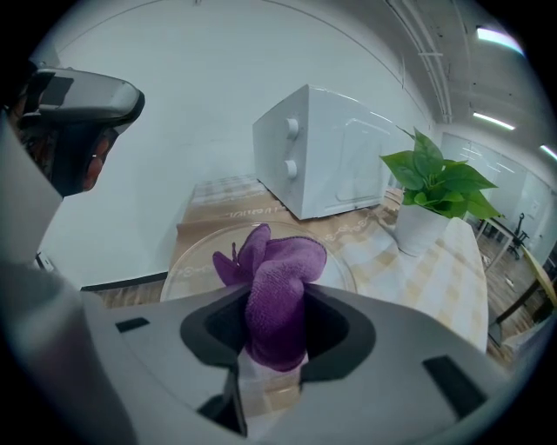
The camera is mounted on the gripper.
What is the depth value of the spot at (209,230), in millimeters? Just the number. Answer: 245
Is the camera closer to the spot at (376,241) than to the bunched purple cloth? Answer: no
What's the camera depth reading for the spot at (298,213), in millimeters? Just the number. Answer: 263
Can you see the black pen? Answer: no
